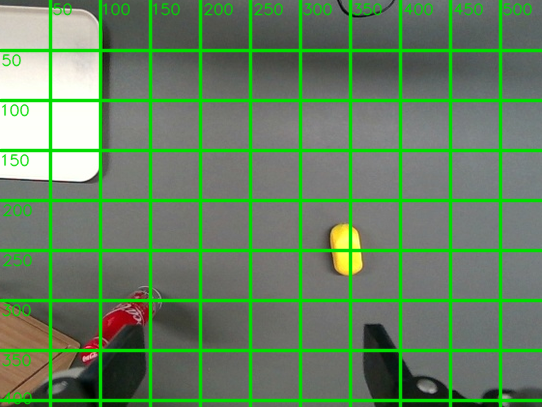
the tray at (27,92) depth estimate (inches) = 23.4
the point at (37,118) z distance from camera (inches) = 23.5
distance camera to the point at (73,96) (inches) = 23.3
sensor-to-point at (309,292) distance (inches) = 24.5
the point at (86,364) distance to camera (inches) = 17.4
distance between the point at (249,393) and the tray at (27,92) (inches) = 24.5
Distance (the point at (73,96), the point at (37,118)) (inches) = 2.8
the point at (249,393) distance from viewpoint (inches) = 25.3
